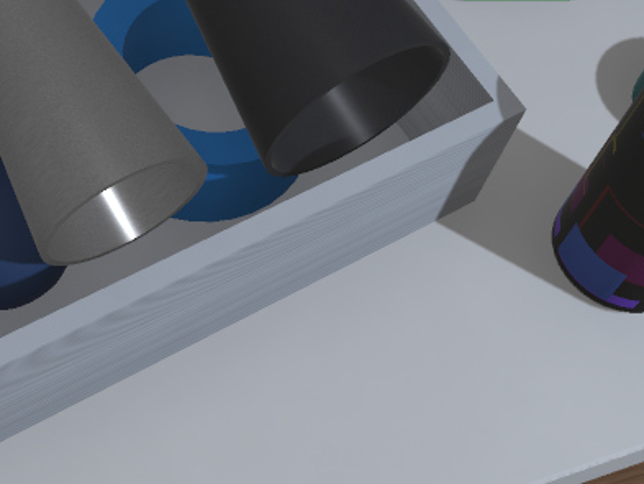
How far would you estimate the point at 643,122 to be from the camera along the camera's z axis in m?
0.546

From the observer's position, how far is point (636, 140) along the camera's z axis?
1.811 feet

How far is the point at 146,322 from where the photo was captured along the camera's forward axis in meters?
0.528

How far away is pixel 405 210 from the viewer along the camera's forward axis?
23.55 inches

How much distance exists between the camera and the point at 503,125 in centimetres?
58.1

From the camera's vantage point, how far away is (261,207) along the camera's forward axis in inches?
24.23

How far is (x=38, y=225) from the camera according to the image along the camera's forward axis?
488 mm
